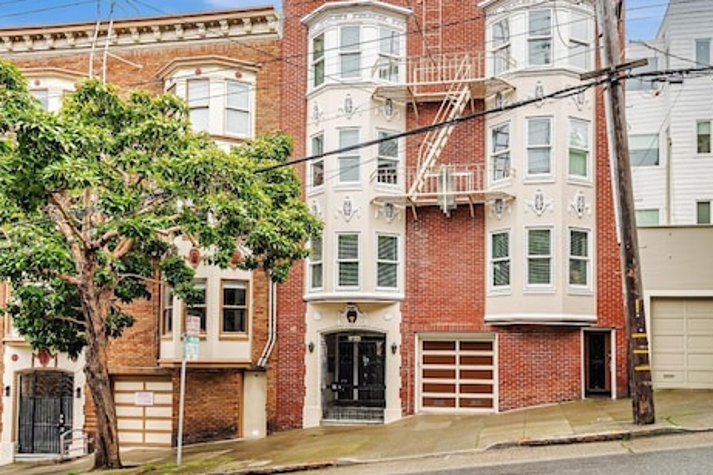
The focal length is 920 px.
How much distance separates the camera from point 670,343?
24.4 meters

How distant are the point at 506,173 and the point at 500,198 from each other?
76cm

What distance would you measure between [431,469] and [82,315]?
9.13 metres

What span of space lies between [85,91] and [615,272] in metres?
14.3

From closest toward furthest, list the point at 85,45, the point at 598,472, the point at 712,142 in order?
the point at 598,472 → the point at 85,45 → the point at 712,142

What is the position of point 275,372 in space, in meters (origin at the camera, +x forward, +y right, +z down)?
(25.97, -2.29, 3.81)

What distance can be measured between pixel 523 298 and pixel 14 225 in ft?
41.9

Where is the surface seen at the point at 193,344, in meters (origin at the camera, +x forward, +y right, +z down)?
(19.01, -3.38, 2.23)

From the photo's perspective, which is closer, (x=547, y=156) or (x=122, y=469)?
(x=122, y=469)

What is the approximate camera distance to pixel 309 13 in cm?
2635

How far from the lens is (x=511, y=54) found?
24680mm

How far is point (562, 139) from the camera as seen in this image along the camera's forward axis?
24.2m

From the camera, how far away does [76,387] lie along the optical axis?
26890 mm

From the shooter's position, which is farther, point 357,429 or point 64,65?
point 64,65

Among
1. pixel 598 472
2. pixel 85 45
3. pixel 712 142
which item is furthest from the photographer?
pixel 712 142

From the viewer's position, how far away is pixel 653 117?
37.1 meters

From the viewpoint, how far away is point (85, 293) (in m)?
19.2

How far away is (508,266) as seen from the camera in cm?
2448

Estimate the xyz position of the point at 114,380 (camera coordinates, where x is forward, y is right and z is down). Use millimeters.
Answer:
(27060, -7162, 4233)

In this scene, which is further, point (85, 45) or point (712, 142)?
point (712, 142)

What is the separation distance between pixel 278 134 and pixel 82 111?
196 inches

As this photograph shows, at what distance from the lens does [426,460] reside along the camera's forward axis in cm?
1738

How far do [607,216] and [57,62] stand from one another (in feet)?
56.5
